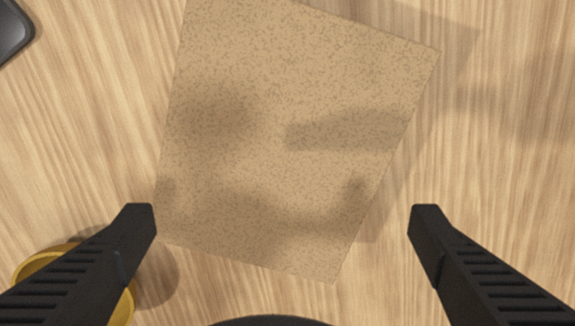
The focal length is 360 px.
Query: Tell me the distance between the camera and the box near x=279, y=127. Give it in cm. Number only.
Result: 20.1
Query: In this photo, does the spot at x=119, y=52 lie less than 50cm from the point the shot was taken from?
Result: yes
Query: Is the camera closer to the spot at x=332, y=250 than to the spot at x=12, y=224?
Result: yes
